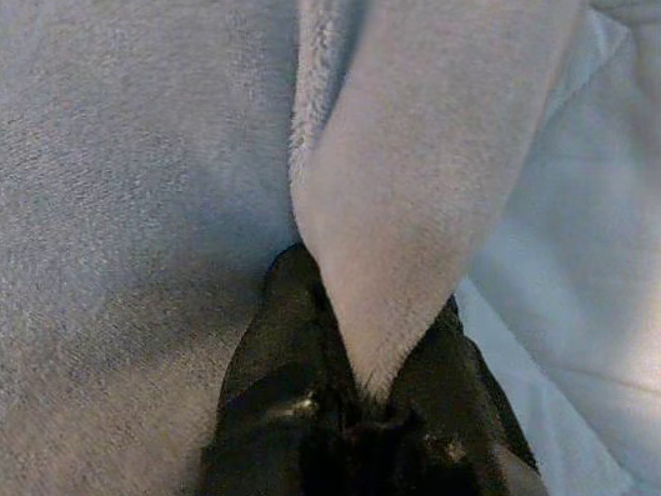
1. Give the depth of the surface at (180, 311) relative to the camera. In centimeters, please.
8.2 centimeters
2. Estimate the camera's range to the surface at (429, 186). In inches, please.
2.5 inches
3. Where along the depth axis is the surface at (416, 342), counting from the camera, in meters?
0.065 meters
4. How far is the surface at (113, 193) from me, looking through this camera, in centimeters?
7.4 centimeters
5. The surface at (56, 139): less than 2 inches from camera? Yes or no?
no
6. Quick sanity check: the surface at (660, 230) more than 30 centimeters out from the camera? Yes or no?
no
